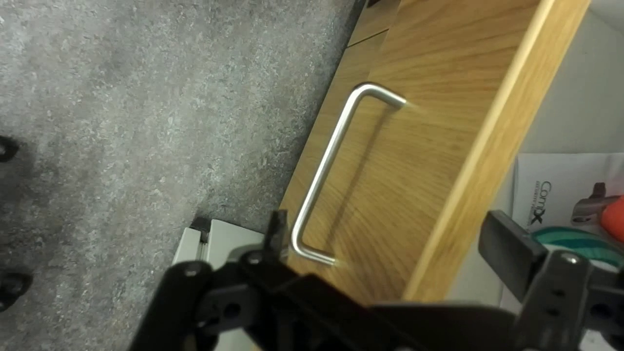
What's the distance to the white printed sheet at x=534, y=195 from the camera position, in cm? 29.1cm
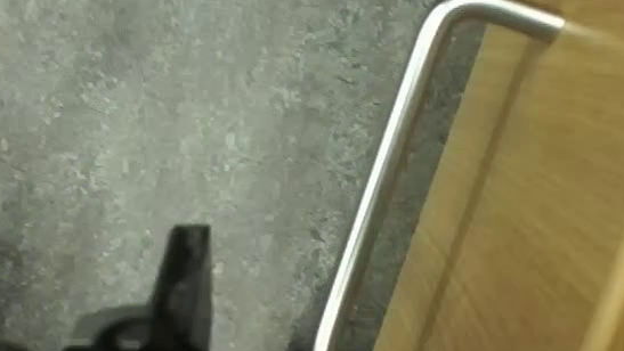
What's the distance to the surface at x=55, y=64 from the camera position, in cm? 94.3cm
